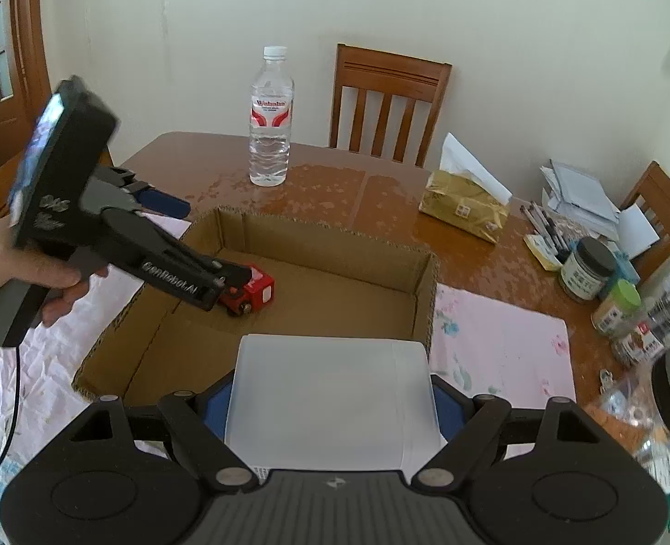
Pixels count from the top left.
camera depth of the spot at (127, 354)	0.260 metres
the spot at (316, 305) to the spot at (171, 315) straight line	0.153 metres
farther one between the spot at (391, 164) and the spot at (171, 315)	the spot at (391, 164)
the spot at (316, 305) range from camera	0.358 metres
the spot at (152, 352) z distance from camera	0.288 metres
